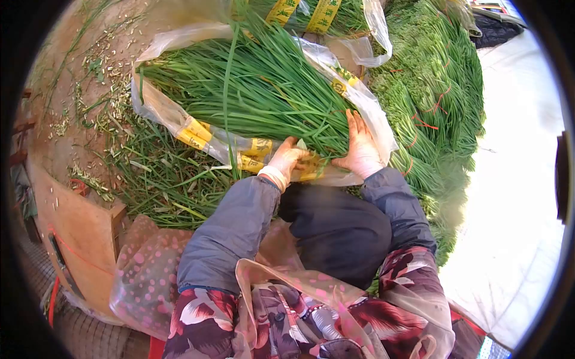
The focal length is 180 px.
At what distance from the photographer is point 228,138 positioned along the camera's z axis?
36.8 cm

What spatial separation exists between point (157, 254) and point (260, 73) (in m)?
0.423

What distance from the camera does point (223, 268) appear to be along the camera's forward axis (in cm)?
20.8

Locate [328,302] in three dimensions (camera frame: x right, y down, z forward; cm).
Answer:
(4.7, 15.1, 18.3)

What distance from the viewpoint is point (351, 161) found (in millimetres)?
388

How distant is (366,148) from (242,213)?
28.5 cm

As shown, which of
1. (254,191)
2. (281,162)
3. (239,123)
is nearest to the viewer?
(254,191)

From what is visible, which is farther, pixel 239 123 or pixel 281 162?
pixel 239 123

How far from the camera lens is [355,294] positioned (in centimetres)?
21.7

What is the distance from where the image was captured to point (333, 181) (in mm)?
427

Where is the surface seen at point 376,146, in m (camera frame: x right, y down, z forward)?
(0.200, -0.074, 0.385)

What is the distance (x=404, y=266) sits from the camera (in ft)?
0.743

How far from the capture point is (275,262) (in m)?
0.386

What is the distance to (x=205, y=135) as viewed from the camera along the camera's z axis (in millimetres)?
353

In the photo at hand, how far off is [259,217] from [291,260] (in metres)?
0.177

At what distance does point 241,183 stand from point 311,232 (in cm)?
15.0

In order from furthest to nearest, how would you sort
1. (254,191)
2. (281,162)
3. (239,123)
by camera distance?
(239,123)
(281,162)
(254,191)

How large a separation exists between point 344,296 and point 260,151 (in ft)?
1.085

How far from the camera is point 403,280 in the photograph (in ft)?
0.651

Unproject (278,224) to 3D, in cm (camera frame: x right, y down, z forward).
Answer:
(-3.4, 13.8, 54.9)

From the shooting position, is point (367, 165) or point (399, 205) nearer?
point (399, 205)

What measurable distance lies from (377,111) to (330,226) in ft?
0.904
